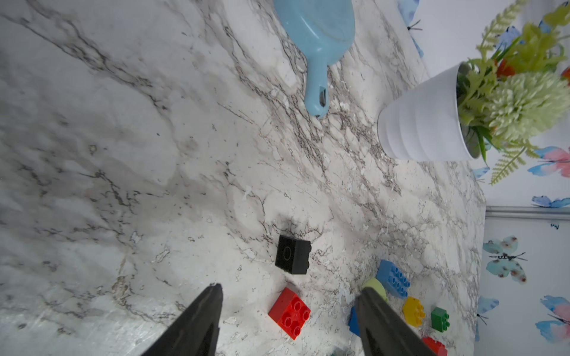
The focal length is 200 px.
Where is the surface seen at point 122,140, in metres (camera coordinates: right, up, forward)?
(-0.127, 0.030, 0.153)

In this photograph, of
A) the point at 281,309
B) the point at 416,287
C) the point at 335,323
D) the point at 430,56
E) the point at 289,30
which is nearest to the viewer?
the point at 281,309

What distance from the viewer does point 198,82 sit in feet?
0.615

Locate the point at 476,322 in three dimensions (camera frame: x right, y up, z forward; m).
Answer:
(0.618, -0.429, 0.649)

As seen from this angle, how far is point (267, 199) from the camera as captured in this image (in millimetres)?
222

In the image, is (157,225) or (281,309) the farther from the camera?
(281,309)

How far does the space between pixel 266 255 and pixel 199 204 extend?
0.288ft

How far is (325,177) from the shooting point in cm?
27.6

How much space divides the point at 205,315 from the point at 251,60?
0.226m

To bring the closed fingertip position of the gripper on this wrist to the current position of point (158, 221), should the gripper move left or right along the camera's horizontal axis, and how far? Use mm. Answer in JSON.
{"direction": "left", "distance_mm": 105}

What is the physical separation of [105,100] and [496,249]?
1.090 metres

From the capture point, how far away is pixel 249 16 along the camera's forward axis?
222 mm

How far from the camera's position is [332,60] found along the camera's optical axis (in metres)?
0.274

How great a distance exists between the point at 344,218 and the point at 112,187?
10.31 inches

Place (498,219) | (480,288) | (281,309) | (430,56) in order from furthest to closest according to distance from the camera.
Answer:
(498,219), (480,288), (430,56), (281,309)

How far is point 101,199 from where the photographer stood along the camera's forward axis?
5.69 inches

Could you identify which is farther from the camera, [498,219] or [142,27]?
[498,219]

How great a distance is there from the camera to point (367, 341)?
8.3 cm

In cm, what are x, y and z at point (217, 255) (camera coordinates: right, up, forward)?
(-6.6, -6.6, 18.9)

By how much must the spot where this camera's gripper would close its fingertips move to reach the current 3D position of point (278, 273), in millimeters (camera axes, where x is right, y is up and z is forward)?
(-10, -47, 130)

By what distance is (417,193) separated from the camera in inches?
16.98

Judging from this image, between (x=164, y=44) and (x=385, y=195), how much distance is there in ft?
1.195

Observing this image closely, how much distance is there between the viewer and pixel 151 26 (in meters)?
0.169

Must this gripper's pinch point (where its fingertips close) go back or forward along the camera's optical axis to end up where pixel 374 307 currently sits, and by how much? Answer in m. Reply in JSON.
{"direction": "back", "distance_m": 0.021}

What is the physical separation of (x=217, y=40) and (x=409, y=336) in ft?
0.819

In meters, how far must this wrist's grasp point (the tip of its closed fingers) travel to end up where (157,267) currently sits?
0.125
